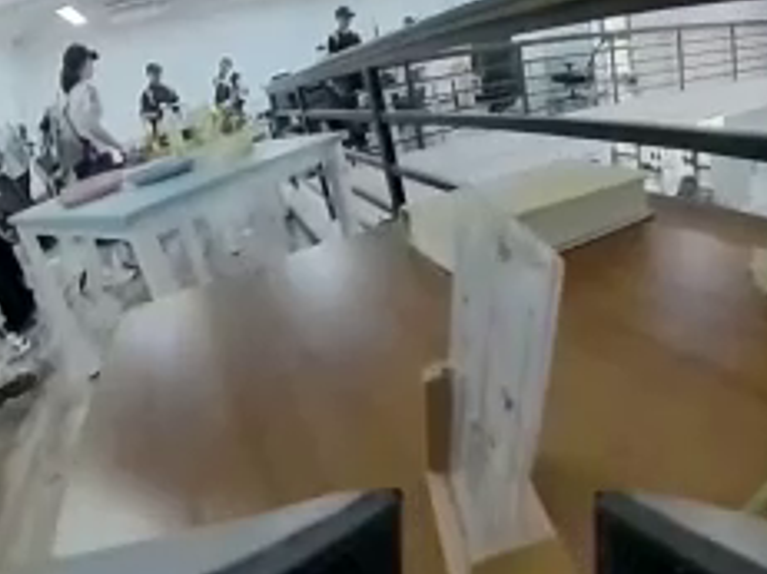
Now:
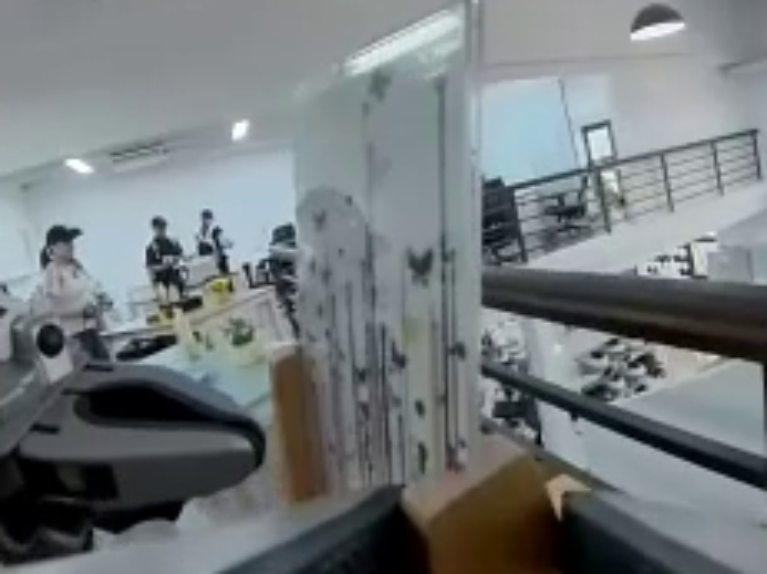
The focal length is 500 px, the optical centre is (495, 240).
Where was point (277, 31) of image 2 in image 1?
out of view
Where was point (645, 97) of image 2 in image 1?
out of view
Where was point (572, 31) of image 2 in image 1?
out of view
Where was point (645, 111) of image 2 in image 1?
out of view
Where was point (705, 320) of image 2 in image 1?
out of view
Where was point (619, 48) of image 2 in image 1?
out of view
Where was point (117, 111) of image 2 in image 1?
out of view
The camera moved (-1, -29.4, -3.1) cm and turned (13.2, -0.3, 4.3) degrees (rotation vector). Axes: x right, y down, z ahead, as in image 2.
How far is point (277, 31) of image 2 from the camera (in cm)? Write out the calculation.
Same point in image 1: out of view, so can't triangulate
Depth by eye ≈ 405.8 cm
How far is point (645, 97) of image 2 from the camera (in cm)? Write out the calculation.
Same point in image 1: out of view, so can't triangulate
Depth by eye ≈ 609.5 cm
